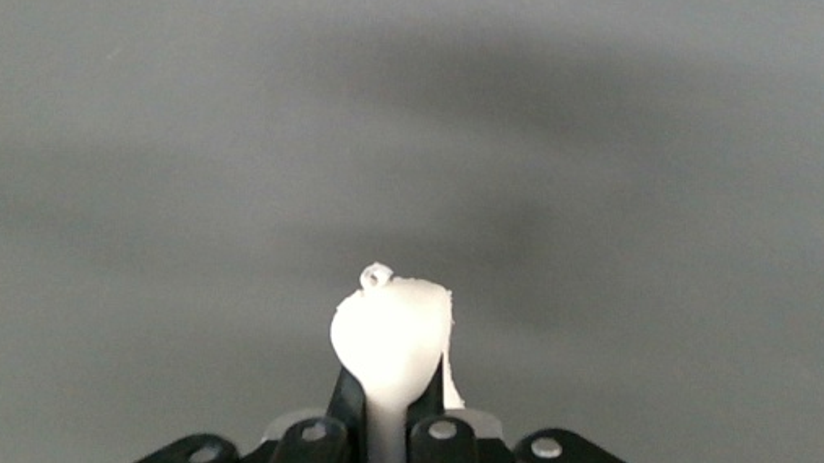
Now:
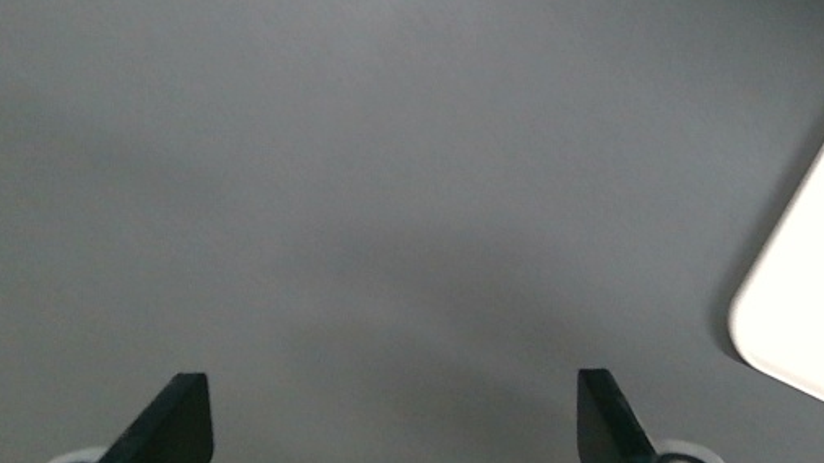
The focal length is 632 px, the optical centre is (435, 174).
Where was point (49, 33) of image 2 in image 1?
[282, 30]
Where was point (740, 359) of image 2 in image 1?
out of view
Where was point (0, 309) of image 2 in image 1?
[316, 374]
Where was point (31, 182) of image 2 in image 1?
[312, 229]
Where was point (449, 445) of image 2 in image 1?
out of view
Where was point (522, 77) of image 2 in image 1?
out of view
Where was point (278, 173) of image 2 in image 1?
[637, 133]
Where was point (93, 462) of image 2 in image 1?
on the gripper
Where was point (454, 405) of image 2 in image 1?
out of view
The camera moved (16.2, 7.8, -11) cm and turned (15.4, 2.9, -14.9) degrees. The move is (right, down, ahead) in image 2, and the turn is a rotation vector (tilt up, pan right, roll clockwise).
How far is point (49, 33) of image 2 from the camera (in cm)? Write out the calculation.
Same point in image 1: (282, 30)
Lens distortion: small
Without the rotation = (282, 30) rotated by (-15.4, -2.9, 14.9) degrees = (273, 162)
Disparity in x = 273 - 49 = 224 px
Pixels from centre = 273 - 435 = -162 px
Depth = (focal length · move right - pixels from centre · move ahead) / disparity = (632 · 16.2 - (-162) · (-11)) / 224 = (10238.4 - 1782) / 224 = 8456.4 / 224 = 37.8 cm
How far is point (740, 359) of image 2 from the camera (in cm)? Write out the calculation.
Same point in image 1: out of view, so can't triangulate
Depth ≈ 40.0 cm
